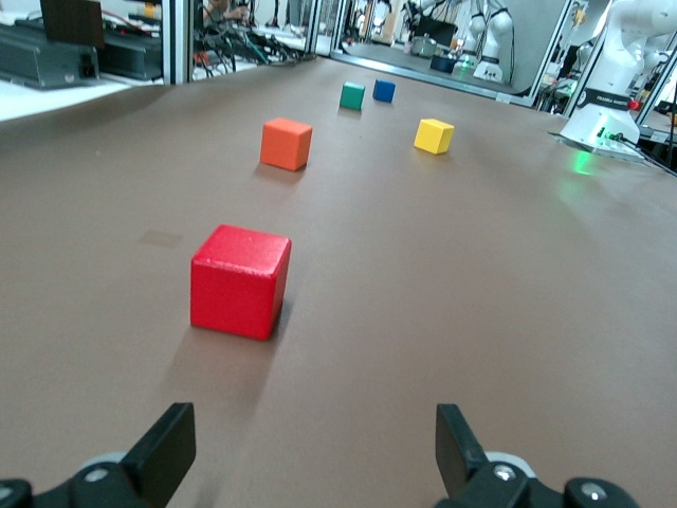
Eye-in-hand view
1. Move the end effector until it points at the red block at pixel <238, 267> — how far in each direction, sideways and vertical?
left 0.048 m, then up 0.051 m
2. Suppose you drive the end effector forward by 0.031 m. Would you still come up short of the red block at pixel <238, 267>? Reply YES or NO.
YES
